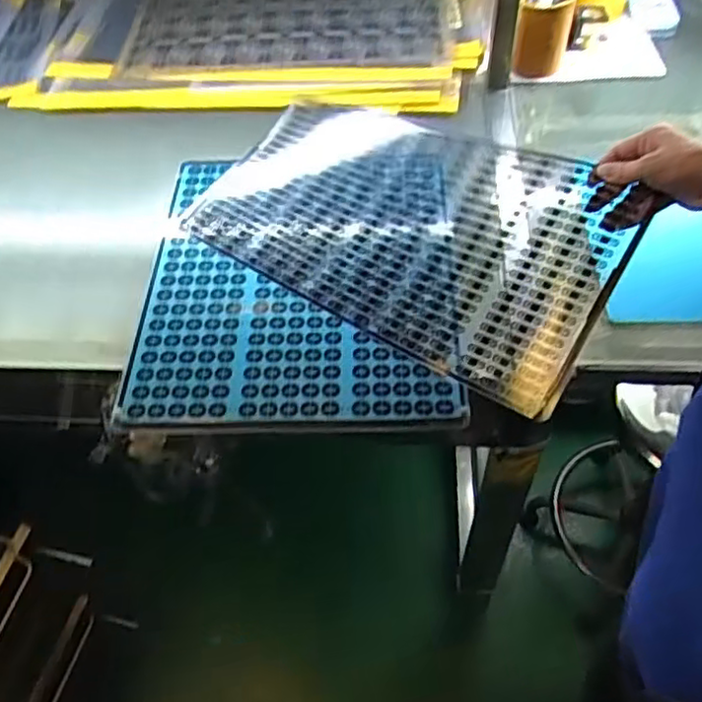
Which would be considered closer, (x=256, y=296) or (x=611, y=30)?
(x=256, y=296)

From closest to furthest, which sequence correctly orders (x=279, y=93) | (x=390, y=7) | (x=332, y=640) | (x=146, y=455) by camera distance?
(x=146, y=455)
(x=279, y=93)
(x=390, y=7)
(x=332, y=640)

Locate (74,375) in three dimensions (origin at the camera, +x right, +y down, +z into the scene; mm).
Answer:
(-301, 26, 740)

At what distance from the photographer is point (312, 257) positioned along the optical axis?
788 mm

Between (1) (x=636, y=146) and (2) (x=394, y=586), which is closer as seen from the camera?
(1) (x=636, y=146)

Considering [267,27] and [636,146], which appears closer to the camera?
[636,146]

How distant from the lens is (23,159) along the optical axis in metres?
1.156

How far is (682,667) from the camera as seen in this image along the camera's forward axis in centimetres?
26.0

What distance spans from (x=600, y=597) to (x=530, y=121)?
95.1 cm

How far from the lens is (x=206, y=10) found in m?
1.174

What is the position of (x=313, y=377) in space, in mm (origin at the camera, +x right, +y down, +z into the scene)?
(-39, 27, 689)

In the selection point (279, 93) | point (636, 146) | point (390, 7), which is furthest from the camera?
point (390, 7)

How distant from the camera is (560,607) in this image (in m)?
1.360

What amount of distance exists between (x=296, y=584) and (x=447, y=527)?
316 mm

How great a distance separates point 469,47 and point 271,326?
606 millimetres

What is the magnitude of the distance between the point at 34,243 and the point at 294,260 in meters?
0.836

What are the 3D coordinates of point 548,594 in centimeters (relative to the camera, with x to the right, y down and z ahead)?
(39.7, 48.8, 136.4)

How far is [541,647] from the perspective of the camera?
1340 mm

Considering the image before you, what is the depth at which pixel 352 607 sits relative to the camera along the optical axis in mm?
1310

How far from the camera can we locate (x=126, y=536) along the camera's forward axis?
1.167 m

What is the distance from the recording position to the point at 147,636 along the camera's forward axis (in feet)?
3.857

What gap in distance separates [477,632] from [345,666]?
269 mm

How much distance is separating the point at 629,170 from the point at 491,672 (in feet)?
3.446
